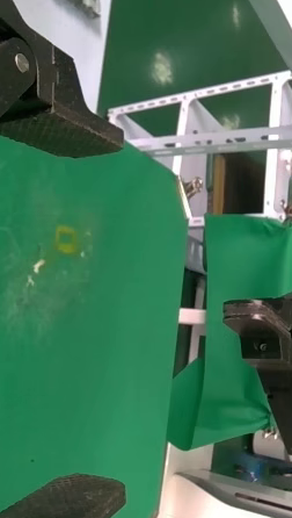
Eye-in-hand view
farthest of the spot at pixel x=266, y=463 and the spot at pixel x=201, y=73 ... spot at pixel x=266, y=463
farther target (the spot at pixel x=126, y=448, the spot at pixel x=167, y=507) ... spot at pixel x=167, y=507
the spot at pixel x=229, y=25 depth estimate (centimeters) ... 291
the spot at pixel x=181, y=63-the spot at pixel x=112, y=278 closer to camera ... spot at pixel x=112, y=278
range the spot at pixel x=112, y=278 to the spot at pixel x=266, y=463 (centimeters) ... 346
